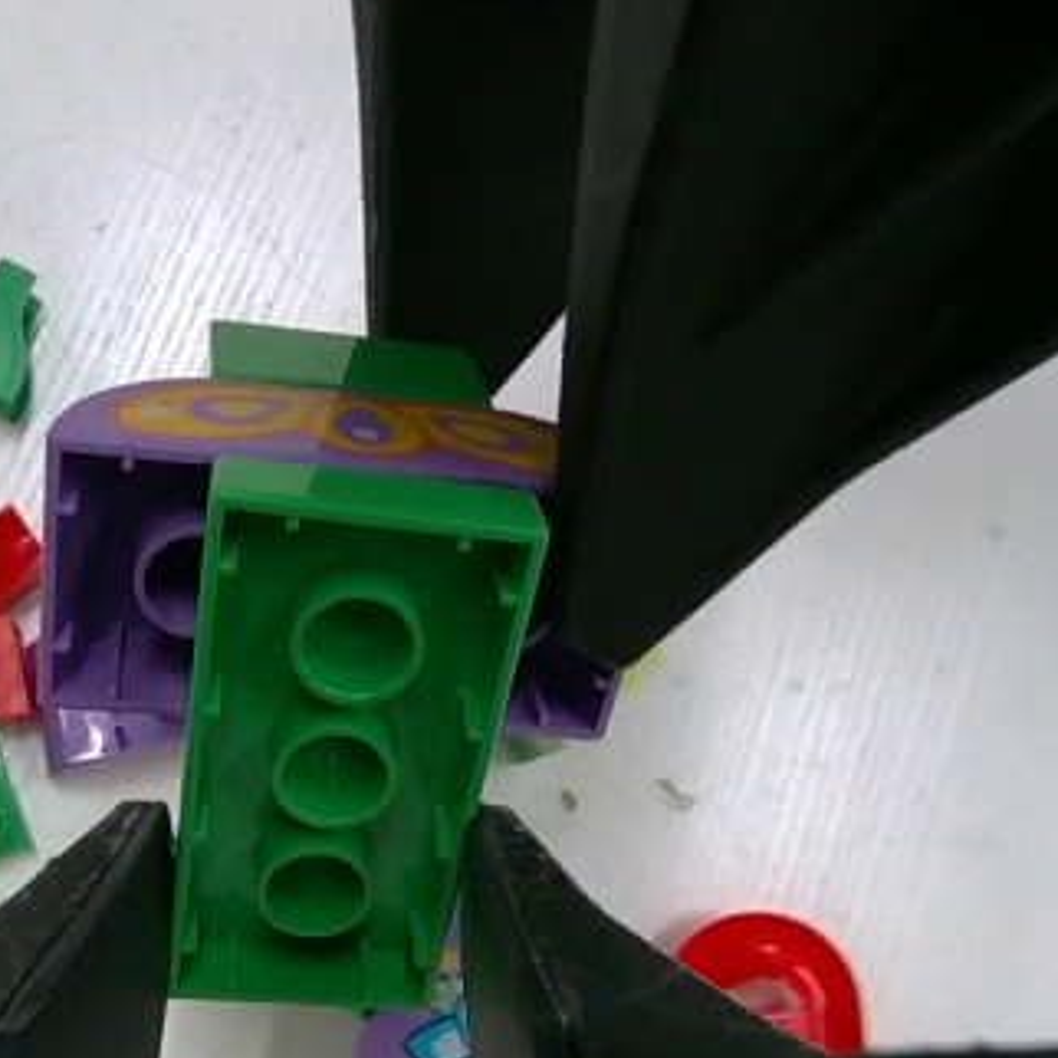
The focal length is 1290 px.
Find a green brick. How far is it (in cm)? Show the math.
Position in the image: (363, 606)
Opposite edges: (192, 725), (490, 751)
Span in pixels = √((490 − 192)² + (751 − 725)²) = 299 px
Physical span ≈ 3.0 cm
Distance from the camera = focal length × physical span ÷ span in pixels = 1290 × 3.0 ÷ 299 = 12.9 cm
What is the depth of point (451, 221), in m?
0.153
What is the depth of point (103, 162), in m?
0.329
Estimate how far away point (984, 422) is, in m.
0.355
